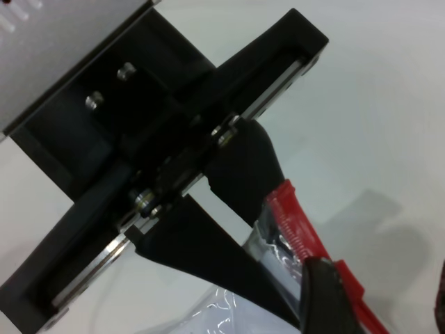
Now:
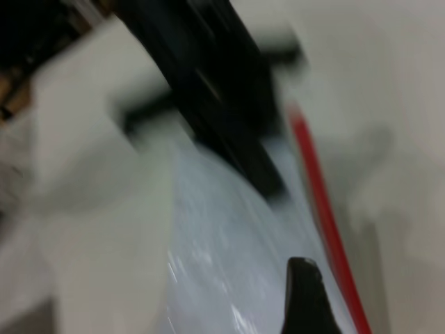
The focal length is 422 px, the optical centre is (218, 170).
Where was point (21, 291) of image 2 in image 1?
out of view
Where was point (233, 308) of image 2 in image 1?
out of view
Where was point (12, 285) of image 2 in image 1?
out of view
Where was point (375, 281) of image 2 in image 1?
out of view
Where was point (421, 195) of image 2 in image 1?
out of view
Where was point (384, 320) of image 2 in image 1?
out of view
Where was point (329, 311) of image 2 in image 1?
on the gripper
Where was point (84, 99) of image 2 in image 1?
out of view
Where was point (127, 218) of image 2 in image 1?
out of view
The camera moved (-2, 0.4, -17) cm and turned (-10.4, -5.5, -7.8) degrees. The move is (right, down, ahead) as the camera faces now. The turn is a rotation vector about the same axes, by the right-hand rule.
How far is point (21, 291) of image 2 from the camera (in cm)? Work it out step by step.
Match in image 1: out of view, so can't triangulate
Depth by eye ≈ 53.2 cm
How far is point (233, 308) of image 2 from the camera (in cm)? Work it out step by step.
Match in image 1: out of view, so can't triangulate
Depth by eye ≈ 37.6 cm
